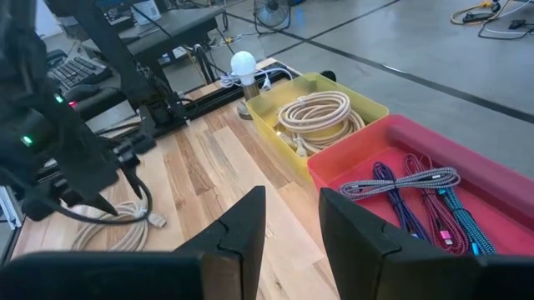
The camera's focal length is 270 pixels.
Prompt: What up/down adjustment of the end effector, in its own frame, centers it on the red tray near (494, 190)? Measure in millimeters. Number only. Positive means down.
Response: 113

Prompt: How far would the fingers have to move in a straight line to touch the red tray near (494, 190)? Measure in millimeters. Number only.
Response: 370

